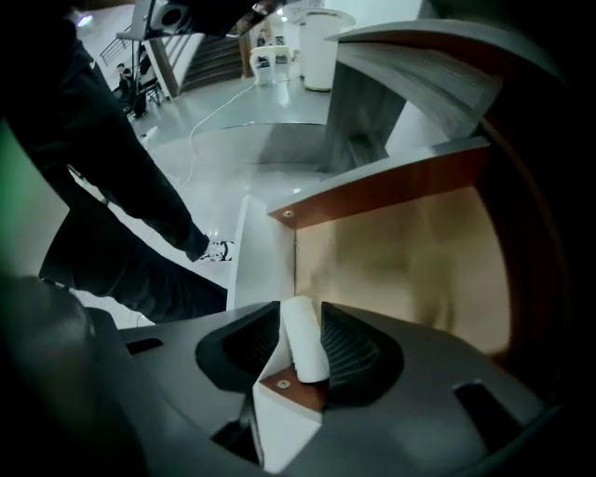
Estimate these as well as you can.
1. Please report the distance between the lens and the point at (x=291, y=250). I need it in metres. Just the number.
0.181
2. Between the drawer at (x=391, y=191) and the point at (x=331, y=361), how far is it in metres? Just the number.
0.143
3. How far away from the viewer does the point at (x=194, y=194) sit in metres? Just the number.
0.823
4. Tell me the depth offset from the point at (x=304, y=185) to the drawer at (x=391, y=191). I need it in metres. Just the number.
-0.701
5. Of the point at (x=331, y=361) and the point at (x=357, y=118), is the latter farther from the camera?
Yes.
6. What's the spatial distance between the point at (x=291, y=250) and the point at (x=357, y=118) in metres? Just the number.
0.697
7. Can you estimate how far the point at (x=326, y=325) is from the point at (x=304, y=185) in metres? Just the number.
0.808
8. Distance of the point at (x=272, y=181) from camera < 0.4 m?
No.
